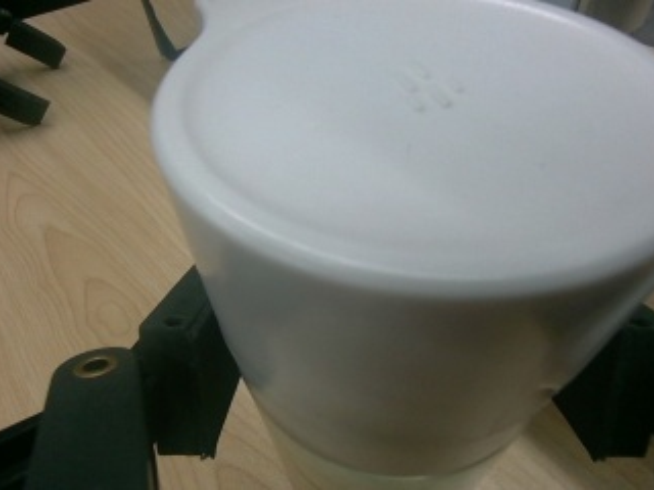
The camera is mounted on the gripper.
- Check if the surface at x=131, y=70 is closer to camera than the surface at x=101, y=272.
1: Yes 2: No
- 2
- Check if the surface at x=628, y=417 is closer to camera than the surface at x=9, y=33.
1: No 2: Yes
- 2
- Based on this photo, what's the distance between the surface at x=43, y=156 and the surface at x=9, y=33?
1: 5.7 inches 2: 3.7 inches
- 1
- I'd like to know the distance between the surface at x=41, y=135 and the surface at x=15, y=162.
1: 0.8 inches 2: 0.5 inches 3: 0.3 inches 4: 1.2 inches
- 4
- So how far away from us is the surface at x=41, y=135 in this picture?
1: 25.7 inches 2: 49.8 inches 3: 96.4 inches 4: 13.3 inches
- 4
- How far from the camera would you say the surface at x=43, y=156 is?
1: 7.9 inches 2: 12.6 inches 3: 20.2 inches 4: 4.9 inches
- 2
- How far is the surface at x=101, y=272 from the surface at x=131, y=70?
1: 3.9 inches 2: 6.0 inches 3: 9.1 inches 4: 2.6 inches
- 3
- What's the z-distance of the surface at x=15, y=162 from the camera?
1: 41.8 inches 2: 6.8 inches 3: 22.8 inches 4: 12.5 inches
- 4
